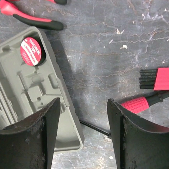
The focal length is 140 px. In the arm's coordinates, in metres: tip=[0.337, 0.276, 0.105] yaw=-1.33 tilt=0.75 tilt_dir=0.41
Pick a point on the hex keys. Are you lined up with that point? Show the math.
Hex keys: at (159, 78)
Going straight down, the gripper lands at: (92, 87)
Error right in the image ≈ 0.106 m
Error up in the image ≈ 0.017 m
Image right, in the arm's axes = (cos(yaw), sin(yaw)) = (cos(-1.33), sin(-1.33)) = (0.238, -0.971)
Image up, in the arm's axes = (-sin(yaw), cos(yaw)) = (0.971, 0.238)
Move = error right × image right + error up × image up = 0.106 × (0.238, -0.971) + 0.017 × (0.971, 0.238) = (0.042, -0.099) m
New position = tip + move = (0.337, 0.276) + (0.042, -0.099) = (0.379, 0.177) m
Length of the move = √(0.042² + (-0.099)²) = 0.108 m
Lined up (within 0.02 m)? 0.108 ≥ 0.02, so no
